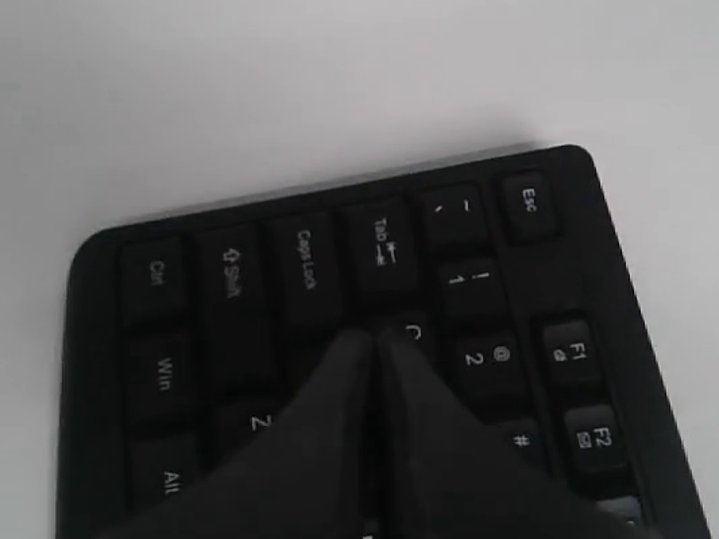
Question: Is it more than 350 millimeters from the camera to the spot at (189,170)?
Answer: no

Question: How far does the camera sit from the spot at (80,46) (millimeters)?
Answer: 206 millimeters

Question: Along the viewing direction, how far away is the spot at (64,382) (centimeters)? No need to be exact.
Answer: 17 centimeters

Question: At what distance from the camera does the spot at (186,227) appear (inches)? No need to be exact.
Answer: 7 inches

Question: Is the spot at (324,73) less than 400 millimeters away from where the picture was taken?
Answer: yes

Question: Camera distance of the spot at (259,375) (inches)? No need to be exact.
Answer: 6 inches

